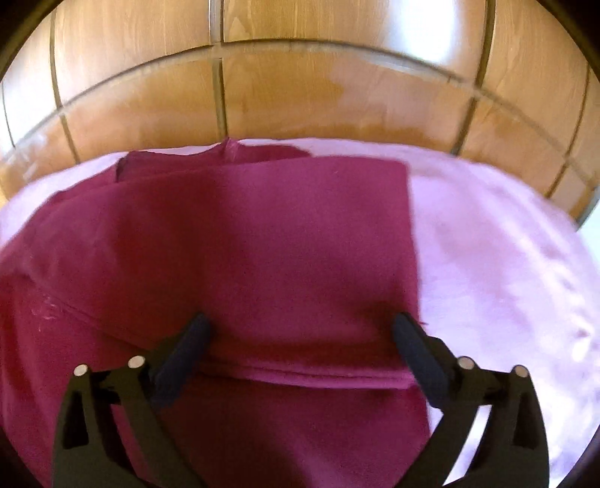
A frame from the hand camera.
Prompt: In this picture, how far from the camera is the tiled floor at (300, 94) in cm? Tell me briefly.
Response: Along the camera's viewing axis, the tiled floor at (300, 94) is 26.9 cm out.

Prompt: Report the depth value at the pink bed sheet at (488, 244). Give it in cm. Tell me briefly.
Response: In this image, the depth of the pink bed sheet at (488, 244) is roughly 17.6 cm.

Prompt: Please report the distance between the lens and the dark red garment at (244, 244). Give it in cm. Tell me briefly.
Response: The dark red garment at (244, 244) is at a depth of 12.7 cm.

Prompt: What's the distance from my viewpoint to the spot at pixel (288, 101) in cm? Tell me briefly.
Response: The z-distance from the camera to the spot at pixel (288, 101) is 27.7 cm.

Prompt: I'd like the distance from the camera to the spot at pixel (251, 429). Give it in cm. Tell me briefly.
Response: The z-distance from the camera to the spot at pixel (251, 429) is 7.9 cm.

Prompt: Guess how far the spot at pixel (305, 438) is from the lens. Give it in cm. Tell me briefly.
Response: The estimated depth of the spot at pixel (305, 438) from the camera is 7.7 cm.

